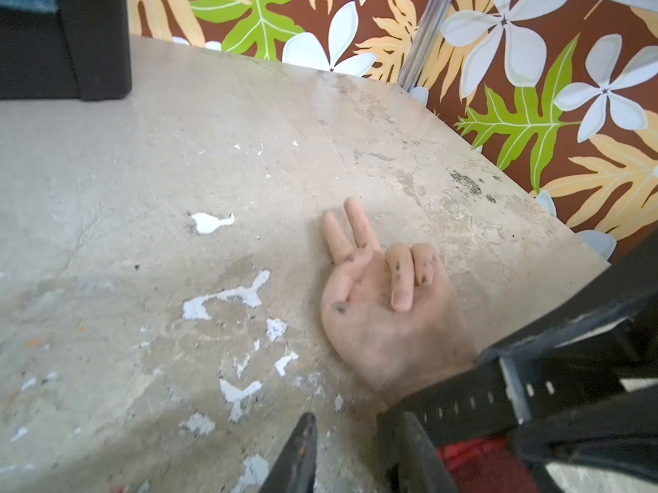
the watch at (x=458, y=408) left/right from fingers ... 1.4 in right
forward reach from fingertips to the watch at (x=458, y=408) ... 0.5 in
